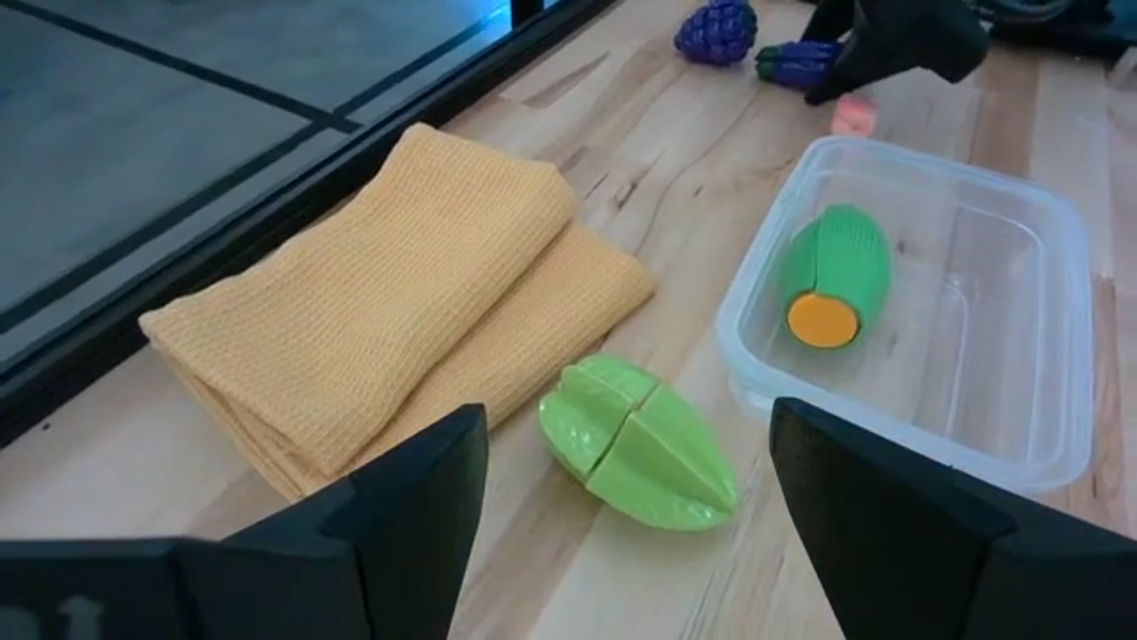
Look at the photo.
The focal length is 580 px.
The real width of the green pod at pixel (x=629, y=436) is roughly 5cm.
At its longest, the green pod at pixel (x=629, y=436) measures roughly 8cm.
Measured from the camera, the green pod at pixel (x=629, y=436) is 20cm away.
